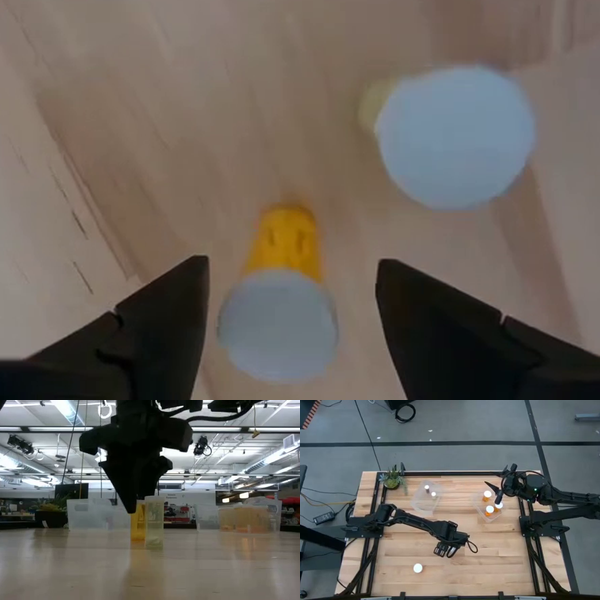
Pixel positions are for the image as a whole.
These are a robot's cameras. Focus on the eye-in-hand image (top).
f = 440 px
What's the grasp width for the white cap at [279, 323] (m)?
0.025 m.

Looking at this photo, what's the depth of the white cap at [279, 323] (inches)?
3.6 in.

